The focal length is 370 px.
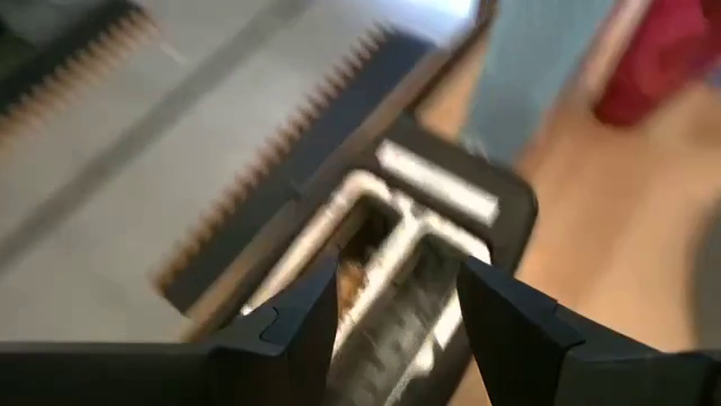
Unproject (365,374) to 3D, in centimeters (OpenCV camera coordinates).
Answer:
(0.1, 7.7, 16.7)

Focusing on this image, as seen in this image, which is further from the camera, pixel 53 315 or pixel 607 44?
pixel 53 315

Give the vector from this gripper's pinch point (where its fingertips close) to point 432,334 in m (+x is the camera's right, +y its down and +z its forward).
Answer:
(0.022, 0.041, 0.063)

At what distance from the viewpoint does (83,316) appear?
1174 millimetres

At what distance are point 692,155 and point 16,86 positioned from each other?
82.27 inches

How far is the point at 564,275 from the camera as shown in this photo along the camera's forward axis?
0.328 m

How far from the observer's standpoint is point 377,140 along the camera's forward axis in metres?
0.218

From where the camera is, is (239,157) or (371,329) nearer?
(371,329)

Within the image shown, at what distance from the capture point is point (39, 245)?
1.279 m

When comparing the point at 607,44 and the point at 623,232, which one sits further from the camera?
the point at 607,44

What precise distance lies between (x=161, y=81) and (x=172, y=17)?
1.313 feet

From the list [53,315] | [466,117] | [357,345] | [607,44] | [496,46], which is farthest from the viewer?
[53,315]

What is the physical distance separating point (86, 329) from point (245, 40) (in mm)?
1267

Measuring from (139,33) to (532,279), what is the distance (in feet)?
6.553

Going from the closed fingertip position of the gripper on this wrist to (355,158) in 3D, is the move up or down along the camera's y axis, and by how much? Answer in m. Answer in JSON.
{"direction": "up", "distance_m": 0.047}

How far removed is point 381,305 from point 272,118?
1.332 meters

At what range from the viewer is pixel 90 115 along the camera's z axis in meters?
1.491

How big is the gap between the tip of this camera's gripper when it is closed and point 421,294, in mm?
77

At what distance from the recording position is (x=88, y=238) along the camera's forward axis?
1273 mm

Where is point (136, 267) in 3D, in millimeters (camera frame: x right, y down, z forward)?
(-764, 206, 1217)

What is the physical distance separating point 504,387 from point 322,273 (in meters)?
0.048

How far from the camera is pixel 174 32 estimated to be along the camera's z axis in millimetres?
1659

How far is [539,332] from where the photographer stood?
6.5 centimetres

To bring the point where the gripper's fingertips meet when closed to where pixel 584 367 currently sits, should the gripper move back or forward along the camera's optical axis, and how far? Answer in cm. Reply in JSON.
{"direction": "back", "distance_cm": 5.6}

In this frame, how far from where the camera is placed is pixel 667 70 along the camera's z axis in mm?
307

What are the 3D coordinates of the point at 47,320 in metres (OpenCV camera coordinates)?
(-1.036, 0.374, 1.181)

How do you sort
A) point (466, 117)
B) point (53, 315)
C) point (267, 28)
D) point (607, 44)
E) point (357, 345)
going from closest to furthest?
point (357, 345) < point (466, 117) < point (607, 44) < point (53, 315) < point (267, 28)
